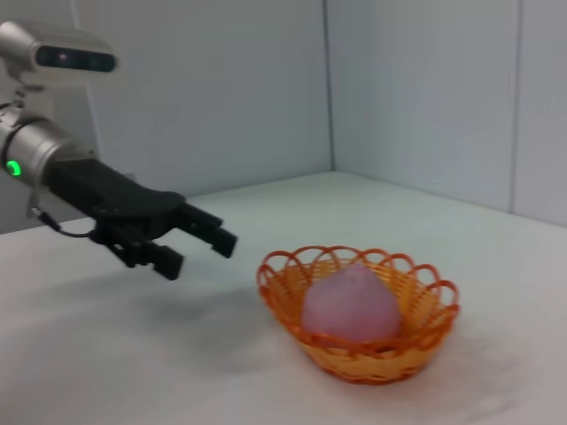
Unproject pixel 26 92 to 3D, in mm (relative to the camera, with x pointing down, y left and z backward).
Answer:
(-107, 231, -477)

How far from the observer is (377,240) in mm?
606

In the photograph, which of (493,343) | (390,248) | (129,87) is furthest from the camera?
(129,87)

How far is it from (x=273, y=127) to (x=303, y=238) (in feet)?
1.185

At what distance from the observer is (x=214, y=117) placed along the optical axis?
2.934ft

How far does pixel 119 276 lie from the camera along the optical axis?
0.569m

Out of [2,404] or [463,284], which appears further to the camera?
[463,284]

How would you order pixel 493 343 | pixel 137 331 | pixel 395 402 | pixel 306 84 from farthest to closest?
1. pixel 306 84
2. pixel 137 331
3. pixel 493 343
4. pixel 395 402

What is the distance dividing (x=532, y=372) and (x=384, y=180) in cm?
57.0

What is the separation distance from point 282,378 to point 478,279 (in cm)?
21.9

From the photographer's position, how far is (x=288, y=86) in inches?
37.07

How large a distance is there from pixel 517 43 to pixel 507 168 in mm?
144

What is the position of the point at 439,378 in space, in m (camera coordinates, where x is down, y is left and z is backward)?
(0.104, -0.095, -0.341)

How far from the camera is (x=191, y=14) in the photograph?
843 millimetres

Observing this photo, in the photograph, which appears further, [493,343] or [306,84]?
[306,84]

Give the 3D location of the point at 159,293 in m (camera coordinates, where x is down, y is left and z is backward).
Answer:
(0.076, 0.123, -0.514)

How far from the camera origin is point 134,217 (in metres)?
0.409

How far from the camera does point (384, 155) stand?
87.5cm

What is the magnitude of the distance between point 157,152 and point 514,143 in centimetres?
52.9

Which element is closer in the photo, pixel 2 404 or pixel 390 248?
pixel 2 404

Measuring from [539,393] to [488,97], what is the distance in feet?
1.425

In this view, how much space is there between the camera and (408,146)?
32.08 inches

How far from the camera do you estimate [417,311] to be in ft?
1.264
